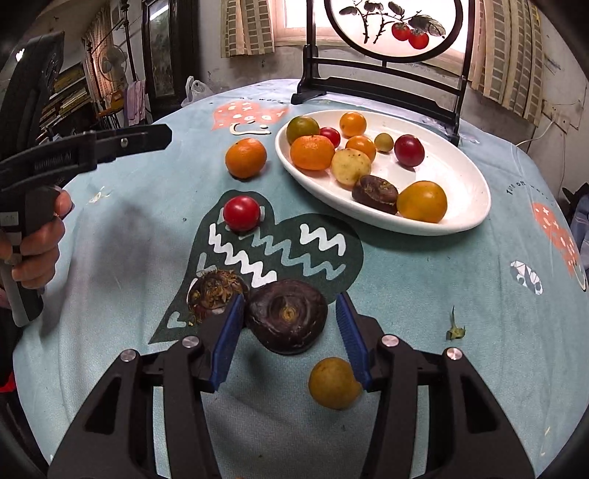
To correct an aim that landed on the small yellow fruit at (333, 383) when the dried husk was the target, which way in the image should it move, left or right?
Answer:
left
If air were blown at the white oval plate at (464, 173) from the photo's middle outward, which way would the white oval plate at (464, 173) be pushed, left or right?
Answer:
right
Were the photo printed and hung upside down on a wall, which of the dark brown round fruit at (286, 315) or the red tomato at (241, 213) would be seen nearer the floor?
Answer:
the red tomato
